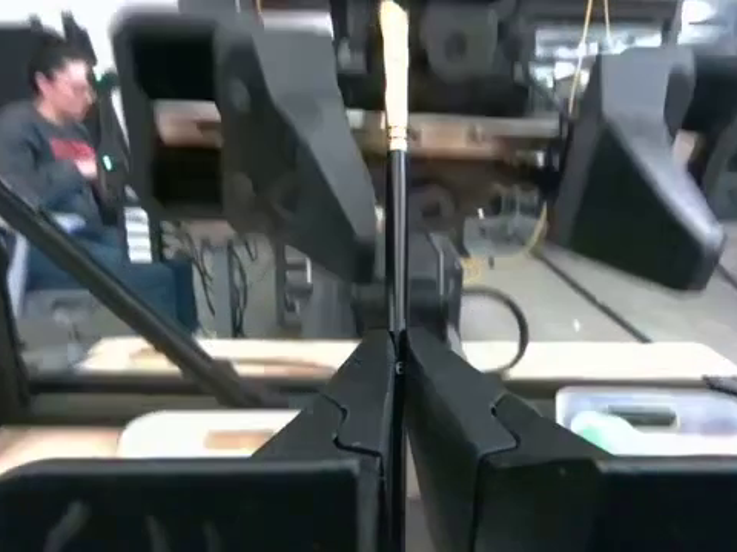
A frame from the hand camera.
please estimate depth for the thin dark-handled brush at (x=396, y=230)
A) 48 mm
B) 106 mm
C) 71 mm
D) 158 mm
B) 106 mm
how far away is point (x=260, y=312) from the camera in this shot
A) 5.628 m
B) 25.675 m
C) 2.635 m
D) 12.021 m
C) 2.635 m
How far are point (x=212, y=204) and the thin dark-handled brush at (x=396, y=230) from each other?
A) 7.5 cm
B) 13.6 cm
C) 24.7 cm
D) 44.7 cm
A) 7.5 cm
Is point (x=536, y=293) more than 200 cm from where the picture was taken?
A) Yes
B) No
A) Yes
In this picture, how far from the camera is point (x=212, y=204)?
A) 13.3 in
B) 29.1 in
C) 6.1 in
C) 6.1 in
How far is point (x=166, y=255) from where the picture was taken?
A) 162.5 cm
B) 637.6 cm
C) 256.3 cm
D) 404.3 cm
A) 162.5 cm
